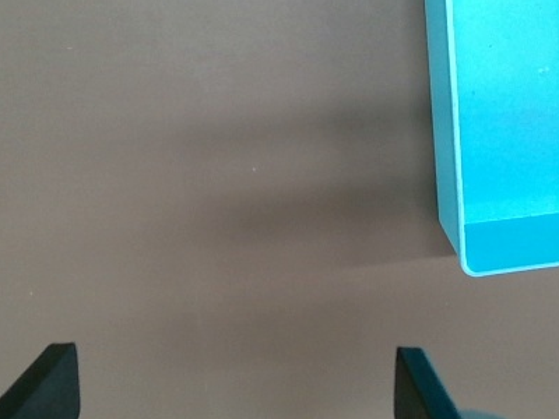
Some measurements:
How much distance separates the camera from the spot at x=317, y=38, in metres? Around 0.513m.
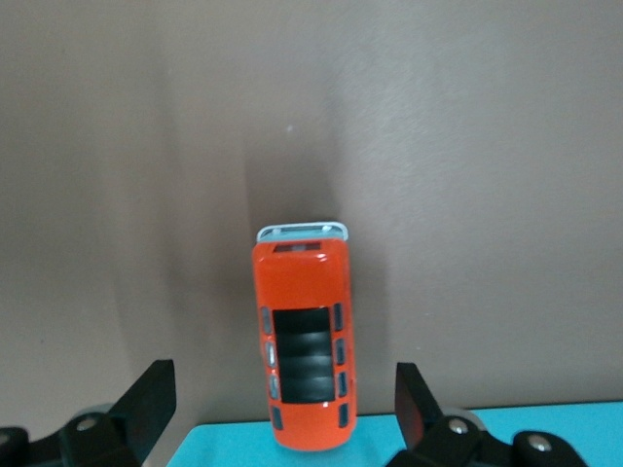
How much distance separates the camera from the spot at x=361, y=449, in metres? Around 0.209m.
